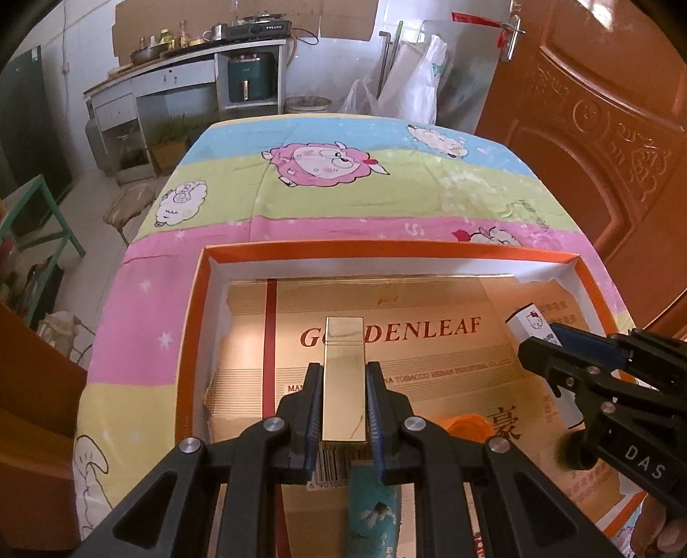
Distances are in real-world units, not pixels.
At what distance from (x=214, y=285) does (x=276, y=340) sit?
5.0 cm

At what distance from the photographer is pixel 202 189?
23.7 centimetres

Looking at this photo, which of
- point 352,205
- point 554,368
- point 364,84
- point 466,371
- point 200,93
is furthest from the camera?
point 200,93

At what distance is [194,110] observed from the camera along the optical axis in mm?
1296

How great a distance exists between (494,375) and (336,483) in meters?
0.107

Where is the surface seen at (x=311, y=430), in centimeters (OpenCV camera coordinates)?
(-1.0, 4.7, 7.6)

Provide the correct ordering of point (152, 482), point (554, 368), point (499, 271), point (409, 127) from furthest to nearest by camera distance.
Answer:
point (409, 127) > point (499, 271) > point (554, 368) > point (152, 482)

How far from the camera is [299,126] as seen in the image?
34.7 centimetres

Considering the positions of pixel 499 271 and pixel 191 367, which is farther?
pixel 499 271

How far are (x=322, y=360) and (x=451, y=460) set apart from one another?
0.092 meters

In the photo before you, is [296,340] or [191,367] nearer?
[191,367]

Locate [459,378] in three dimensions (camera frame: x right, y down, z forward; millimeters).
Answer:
(65, 55, 138)

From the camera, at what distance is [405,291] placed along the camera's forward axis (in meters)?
0.174

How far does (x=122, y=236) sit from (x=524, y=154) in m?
1.464

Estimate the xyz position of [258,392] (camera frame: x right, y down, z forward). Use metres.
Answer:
(-0.043, 0.056, 0.125)

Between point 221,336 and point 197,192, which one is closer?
point 221,336

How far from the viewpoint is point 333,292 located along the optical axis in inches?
6.66

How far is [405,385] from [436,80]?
1.358m

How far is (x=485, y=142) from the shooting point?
1.358 ft

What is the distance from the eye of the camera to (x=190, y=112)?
1.307 metres

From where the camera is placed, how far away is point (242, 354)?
0.139m

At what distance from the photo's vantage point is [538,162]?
574 mm

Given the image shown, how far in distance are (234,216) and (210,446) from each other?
0.186 meters
